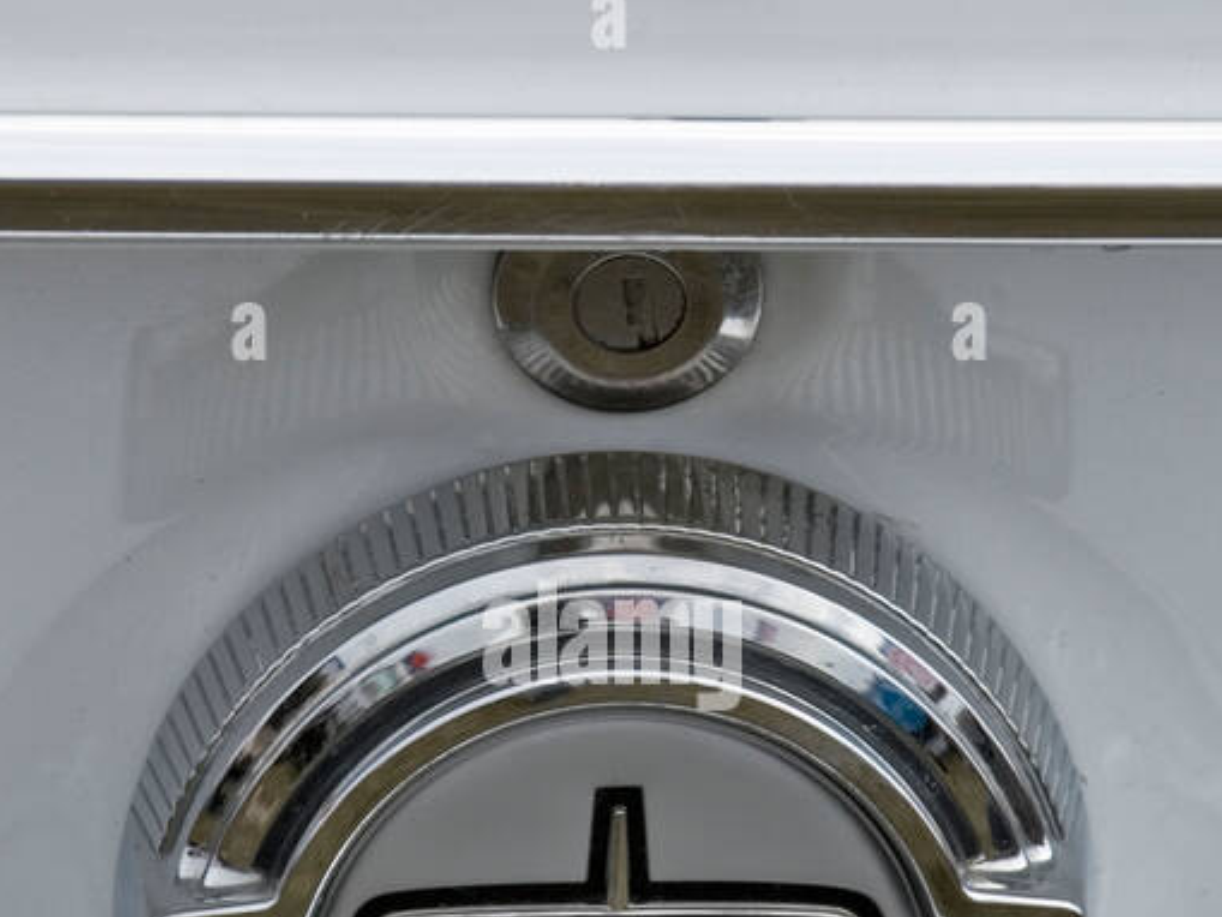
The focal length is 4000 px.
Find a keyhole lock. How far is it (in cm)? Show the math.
Position in the image: (625, 320)
Edge pixels: (495, 318), (759, 320)
Span in the image = sqrt((759 - 495)**2 + (320 - 318)**2) = 264 px
True span ~ 3.3 cm
Distance from the camera = focal length * true span / span in the image = 4000 * 3.3 / 264 = 50.0 cm
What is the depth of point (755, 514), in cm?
50.7
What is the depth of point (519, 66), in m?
0.47
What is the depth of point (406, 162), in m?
0.46
